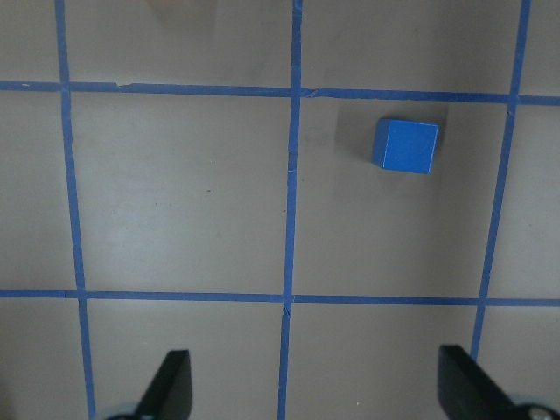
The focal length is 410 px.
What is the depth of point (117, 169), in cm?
45.4
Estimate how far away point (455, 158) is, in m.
0.46
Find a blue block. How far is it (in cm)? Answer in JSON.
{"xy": [405, 143], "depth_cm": 40.4}
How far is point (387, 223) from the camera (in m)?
0.47
